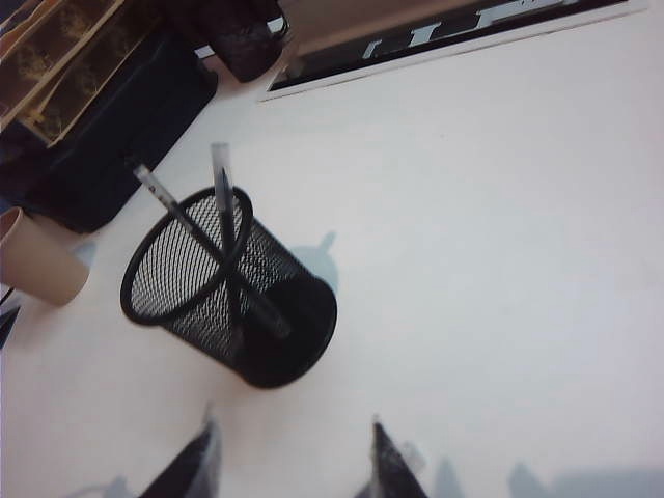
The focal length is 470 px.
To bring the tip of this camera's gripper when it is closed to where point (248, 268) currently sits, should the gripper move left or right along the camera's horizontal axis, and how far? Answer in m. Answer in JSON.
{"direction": "left", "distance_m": 0.038}

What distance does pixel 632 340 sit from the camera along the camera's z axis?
210 mm

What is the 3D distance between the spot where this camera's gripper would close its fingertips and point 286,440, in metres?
0.191

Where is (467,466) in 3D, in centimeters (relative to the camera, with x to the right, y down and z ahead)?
(5.8, 9.9, 21.5)

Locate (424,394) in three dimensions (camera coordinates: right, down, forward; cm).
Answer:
(4.5, 7.6, 24.5)

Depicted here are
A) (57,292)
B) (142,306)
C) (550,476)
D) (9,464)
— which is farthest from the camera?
(57,292)

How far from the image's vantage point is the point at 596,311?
0.225m

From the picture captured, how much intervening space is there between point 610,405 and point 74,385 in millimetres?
410

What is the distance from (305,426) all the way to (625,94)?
0.277m

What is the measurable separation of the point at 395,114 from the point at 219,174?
0.203 m

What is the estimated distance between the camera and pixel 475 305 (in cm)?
25.9

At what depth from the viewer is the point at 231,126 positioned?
0.564 metres

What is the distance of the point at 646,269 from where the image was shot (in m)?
0.224

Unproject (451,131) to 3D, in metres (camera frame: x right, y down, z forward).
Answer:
(0.085, -0.087, 0.354)

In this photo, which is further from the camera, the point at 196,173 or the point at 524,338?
the point at 196,173

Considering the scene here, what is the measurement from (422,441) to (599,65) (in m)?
0.267

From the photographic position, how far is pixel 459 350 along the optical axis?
24.9cm

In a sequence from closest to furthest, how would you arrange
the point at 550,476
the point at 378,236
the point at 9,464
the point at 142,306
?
the point at 550,476 → the point at 142,306 → the point at 378,236 → the point at 9,464

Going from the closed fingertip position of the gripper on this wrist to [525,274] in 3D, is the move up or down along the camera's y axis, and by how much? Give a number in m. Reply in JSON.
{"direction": "up", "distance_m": 0.023}

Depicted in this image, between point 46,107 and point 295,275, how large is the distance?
1.473 ft

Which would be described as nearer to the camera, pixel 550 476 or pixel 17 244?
pixel 550 476

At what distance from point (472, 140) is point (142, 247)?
23.2cm

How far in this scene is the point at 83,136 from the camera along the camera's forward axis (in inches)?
21.33

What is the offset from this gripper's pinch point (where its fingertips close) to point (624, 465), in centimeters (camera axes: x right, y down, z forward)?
(12.1, 4.8, 9.0)

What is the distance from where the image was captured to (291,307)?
28.5 centimetres

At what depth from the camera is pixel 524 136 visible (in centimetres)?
31.4

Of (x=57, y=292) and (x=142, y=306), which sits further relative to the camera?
(x=57, y=292)
